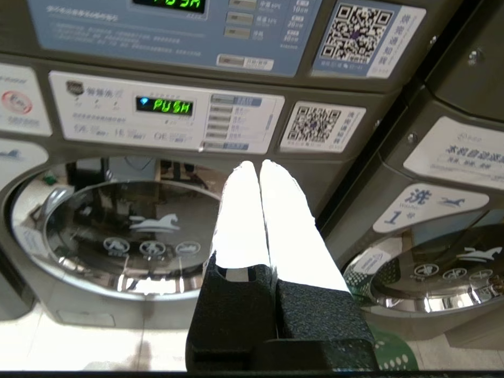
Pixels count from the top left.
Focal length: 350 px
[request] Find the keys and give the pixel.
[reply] no keys visible
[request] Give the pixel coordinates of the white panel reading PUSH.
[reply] 165,106
